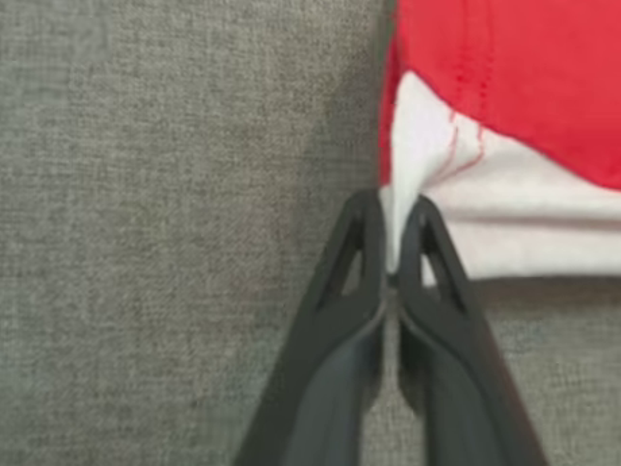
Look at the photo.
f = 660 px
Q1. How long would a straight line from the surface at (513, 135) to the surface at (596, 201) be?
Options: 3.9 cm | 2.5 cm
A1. 2.5 cm

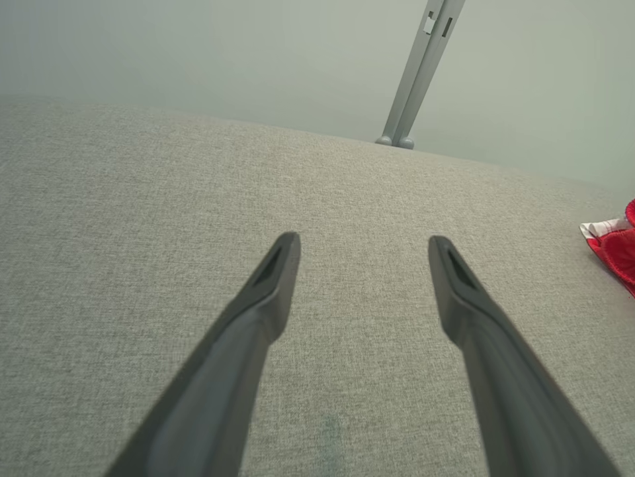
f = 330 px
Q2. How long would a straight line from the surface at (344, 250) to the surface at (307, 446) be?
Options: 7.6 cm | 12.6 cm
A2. 12.6 cm

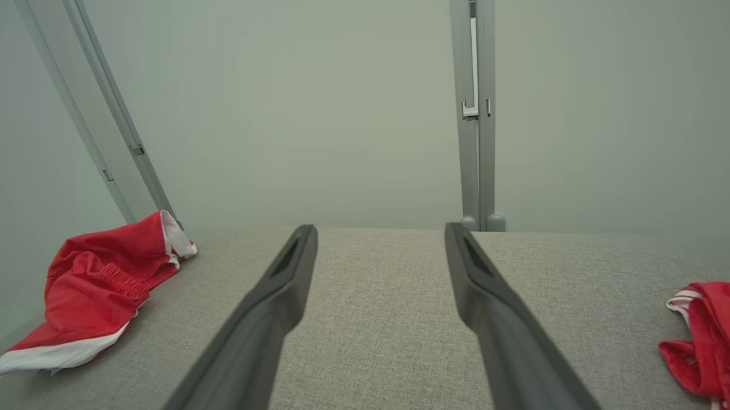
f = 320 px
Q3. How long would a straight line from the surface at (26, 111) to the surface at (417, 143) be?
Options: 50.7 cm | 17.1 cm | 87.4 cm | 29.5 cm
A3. 87.4 cm

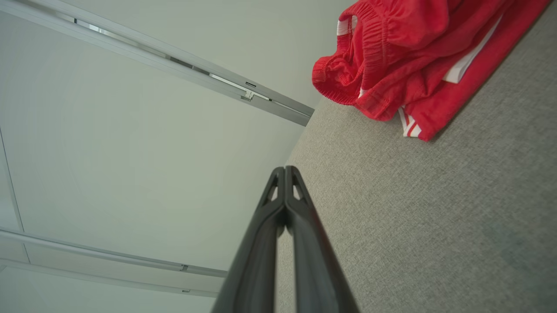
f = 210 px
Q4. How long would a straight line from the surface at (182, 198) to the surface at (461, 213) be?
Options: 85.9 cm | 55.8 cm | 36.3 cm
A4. 85.9 cm

